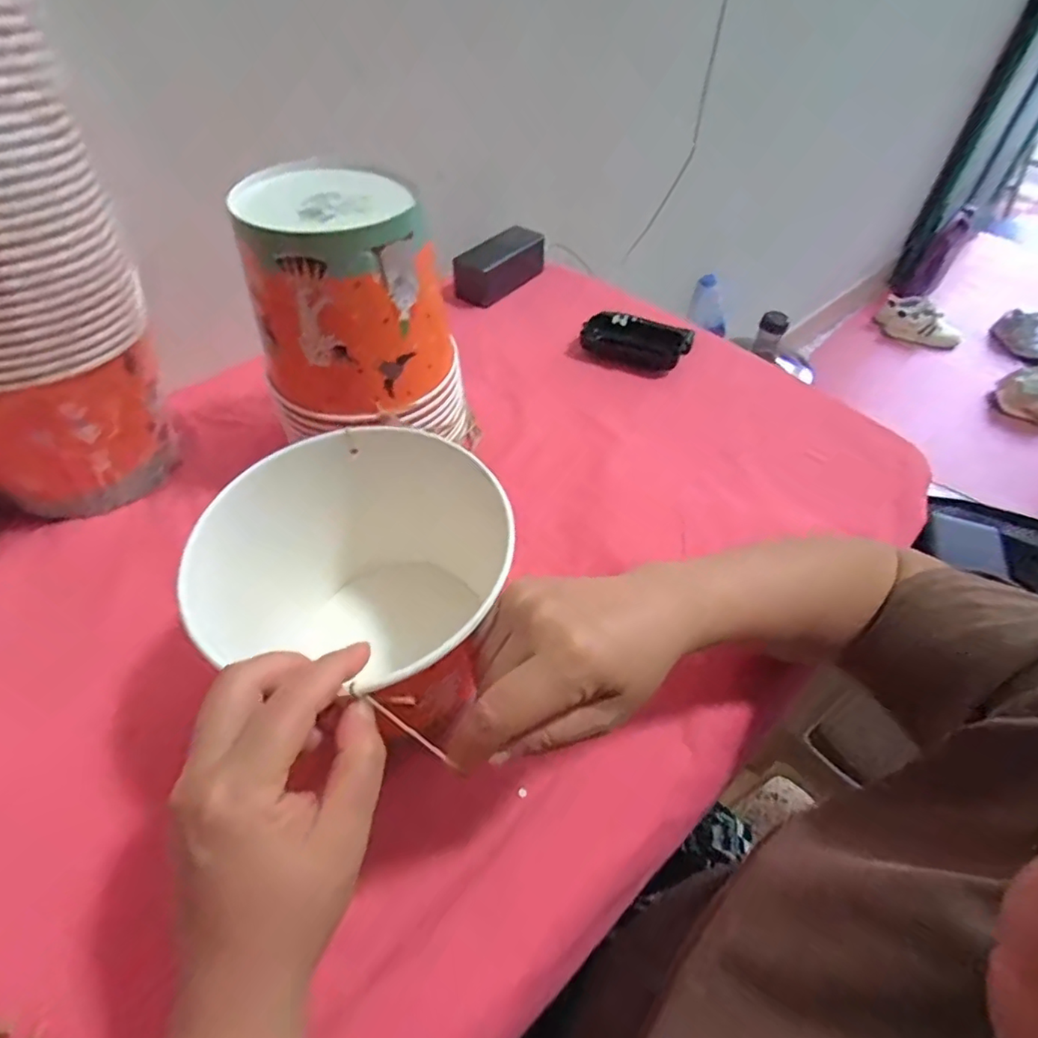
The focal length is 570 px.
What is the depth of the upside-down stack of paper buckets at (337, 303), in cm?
45.9
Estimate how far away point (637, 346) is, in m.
0.633
